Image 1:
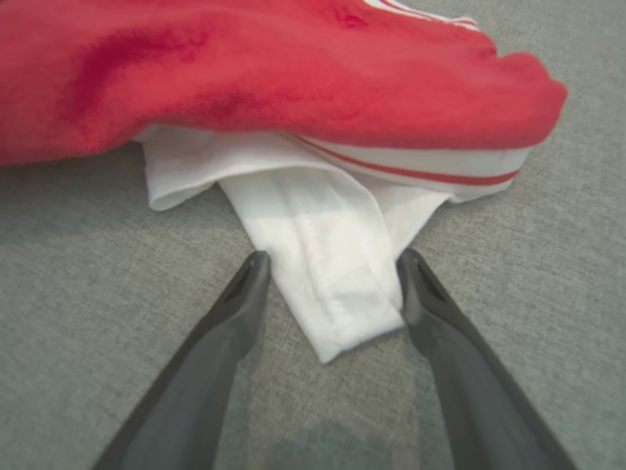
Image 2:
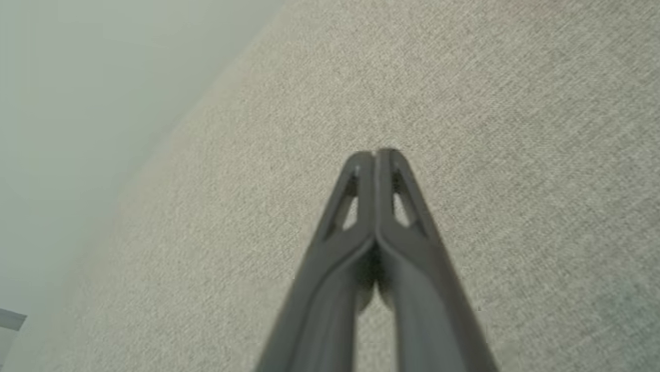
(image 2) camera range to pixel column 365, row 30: 29 centimeters
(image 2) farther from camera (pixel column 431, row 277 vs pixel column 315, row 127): Pixel column 315, row 127
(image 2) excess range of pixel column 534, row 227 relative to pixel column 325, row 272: 9 centimeters
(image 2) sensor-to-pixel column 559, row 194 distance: 16 centimeters
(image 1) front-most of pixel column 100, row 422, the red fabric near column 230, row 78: The red fabric near column 230, row 78
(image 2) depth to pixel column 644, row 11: 16 centimeters
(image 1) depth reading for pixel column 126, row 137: 8 centimeters
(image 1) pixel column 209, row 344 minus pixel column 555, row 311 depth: -2 centimeters
